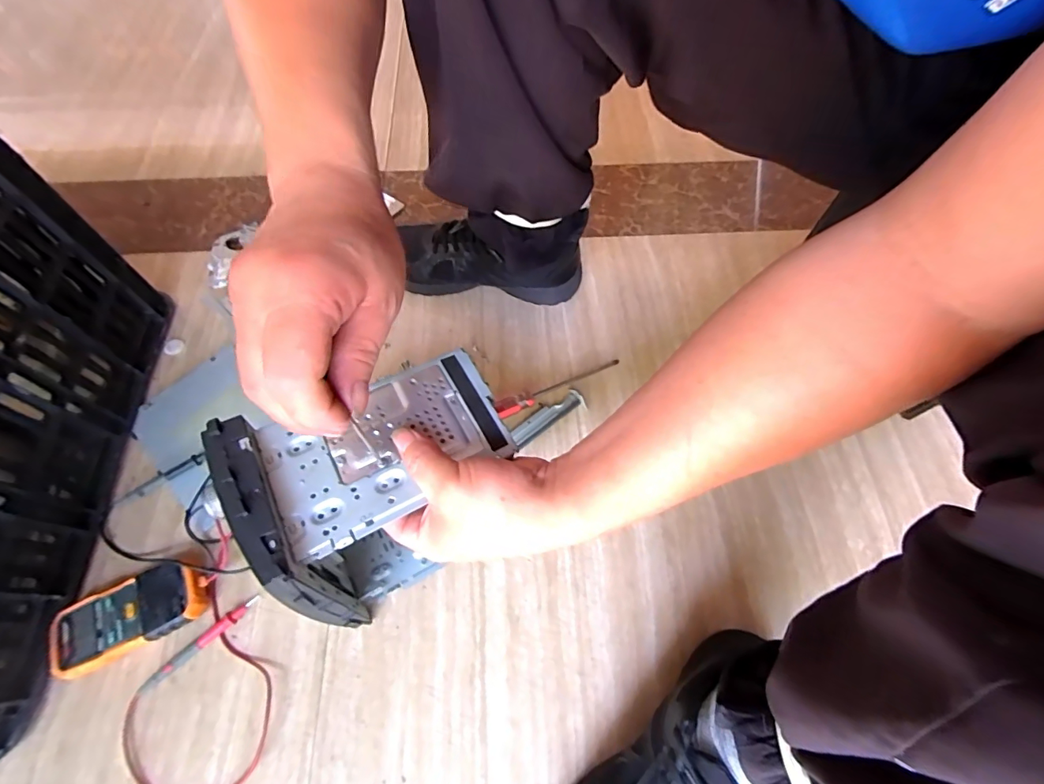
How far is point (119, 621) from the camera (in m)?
0.400
